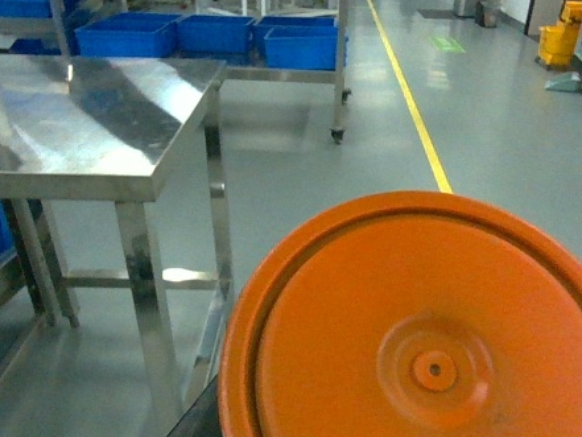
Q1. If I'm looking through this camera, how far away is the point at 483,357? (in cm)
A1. About 6.4cm.

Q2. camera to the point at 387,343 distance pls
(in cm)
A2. About 6.5cm.

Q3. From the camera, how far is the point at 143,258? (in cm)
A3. About 74.0cm.

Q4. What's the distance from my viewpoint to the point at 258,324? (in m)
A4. About 0.067m.

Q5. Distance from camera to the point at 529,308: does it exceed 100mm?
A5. No.

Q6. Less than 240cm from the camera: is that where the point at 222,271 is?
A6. Yes.

